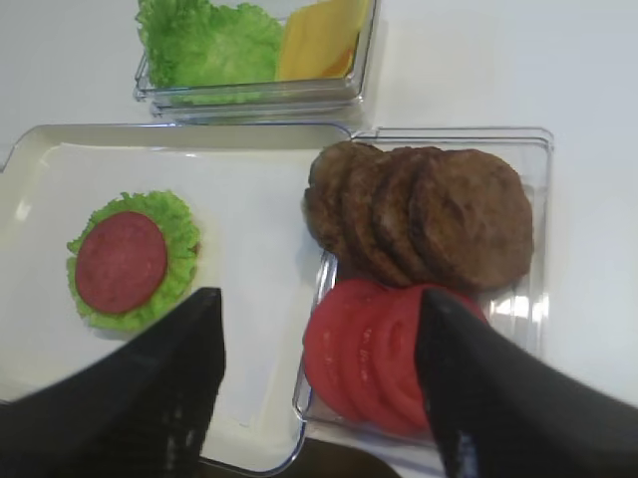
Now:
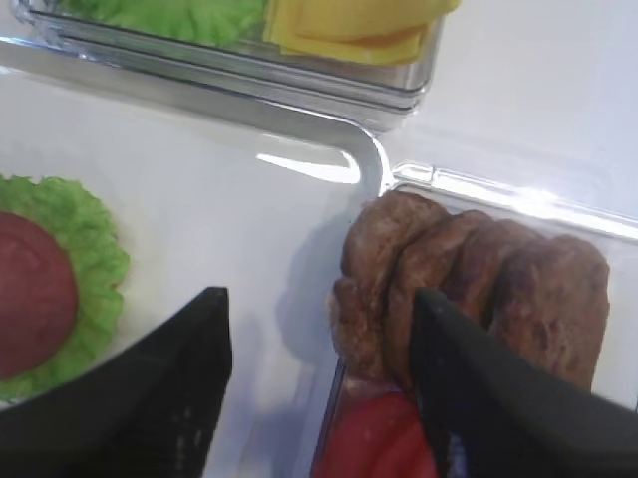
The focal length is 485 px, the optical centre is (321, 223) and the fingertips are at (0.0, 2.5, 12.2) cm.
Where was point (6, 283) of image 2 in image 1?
[127, 252]
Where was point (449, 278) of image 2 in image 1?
[382, 182]
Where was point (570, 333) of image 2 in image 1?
[490, 217]
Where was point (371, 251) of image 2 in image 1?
[324, 166]
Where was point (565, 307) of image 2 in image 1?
[477, 195]
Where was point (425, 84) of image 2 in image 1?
[356, 77]
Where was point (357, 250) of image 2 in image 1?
[315, 167]
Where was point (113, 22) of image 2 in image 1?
[185, 85]
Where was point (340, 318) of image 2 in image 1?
[308, 207]
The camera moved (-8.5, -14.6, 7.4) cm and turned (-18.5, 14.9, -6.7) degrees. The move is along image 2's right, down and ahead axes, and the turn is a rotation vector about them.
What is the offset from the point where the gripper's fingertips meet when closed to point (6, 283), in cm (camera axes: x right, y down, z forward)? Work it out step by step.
Match in image 1: (127, 252)
Lens distortion: small
With the camera's turn undone = (127, 252) rotated by (18.5, -14.9, 6.7) degrees = (-47, 46)
Disparity in y = 46 - 283 = -237 px
Pixels from centre = 46 - 223 = -177 px
Depth = (focal length * move down - pixels from centre * move ahead) / disparity = (485 * (-14.6) - (-177) * 7.4) / (-237) = (-7081 - (-1309.8)) / (-237) = -5771.2 / (-237) = 24.4 cm
Right of the camera ~ -15.7 cm
Down from the camera ~ 2.9 cm
Offset = (right, down, depth) - fingertips = (-15.7, 2.9, 24.4) - (0.0, 2.5, 12.2) = (-15.7, 0.4, 12.2) cm
Between the fingers? no
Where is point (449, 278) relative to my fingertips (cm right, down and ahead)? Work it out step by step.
Match in image 1: (382, 182)
Lens distortion: small
With the camera's turn undone = (382, 182) rotated by (18.5, -14.9, 6.7) degrees = (269, 14)
Disparity in y = 14 - 278 = -264 px
Pixels from centre = 14 - 223 = -209 px
Depth = (focal length * move down - pixels from centre * move ahead) / disparity = (485 * (-14.6) - (-209) * 7.4) / (-264) = (-7081 - (-1546.6)) / (-264) = -5534.4 / (-264) = 21.0 cm
Right of the camera = (x - centre x) * depth / focal length = (449 - 321) * 21.0 / 485 = 5.5 cm
Down from the camera = (y - centre y) * depth / focal length = (278 - 223) * 21.0 / 485 = 2.4 cm
Offset = (right, down, depth) - fingertips = (5.5, 2.4, 21.0) - (0.0, 2.5, 12.2) = (5.5, -0.1, 8.8) cm
Between the fingers? no
